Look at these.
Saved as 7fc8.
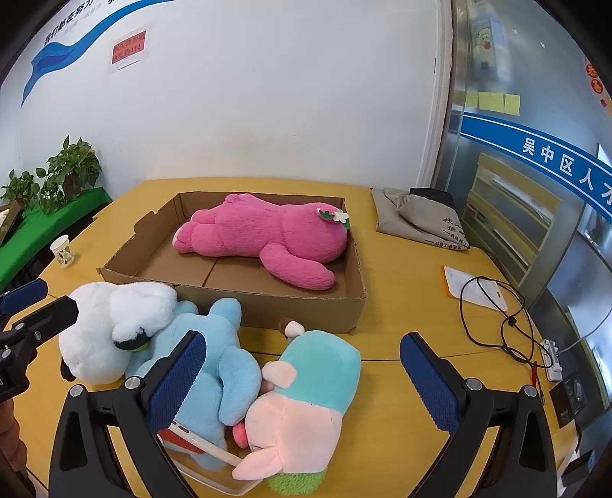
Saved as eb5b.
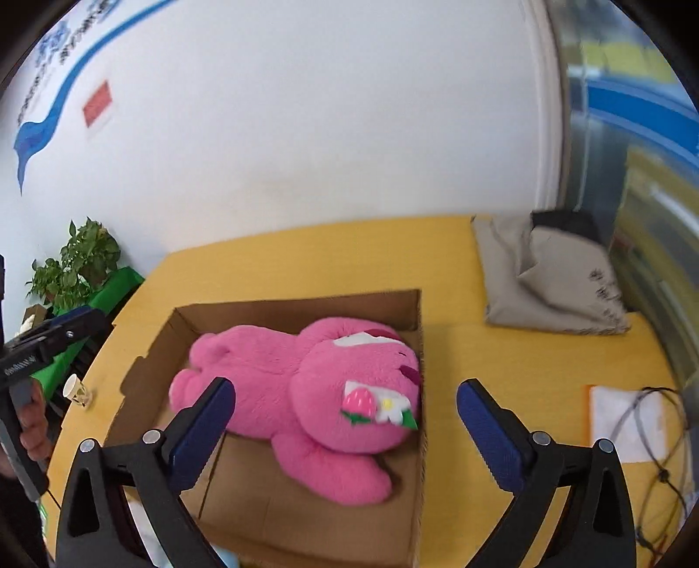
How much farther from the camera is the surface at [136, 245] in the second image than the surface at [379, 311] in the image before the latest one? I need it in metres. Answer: 0.50 meters
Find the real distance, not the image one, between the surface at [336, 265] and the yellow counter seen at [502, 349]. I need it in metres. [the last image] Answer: 0.39 meters
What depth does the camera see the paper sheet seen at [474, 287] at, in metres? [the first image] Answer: 0.44 meters
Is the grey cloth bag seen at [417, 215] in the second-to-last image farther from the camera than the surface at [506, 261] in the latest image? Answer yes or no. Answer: yes
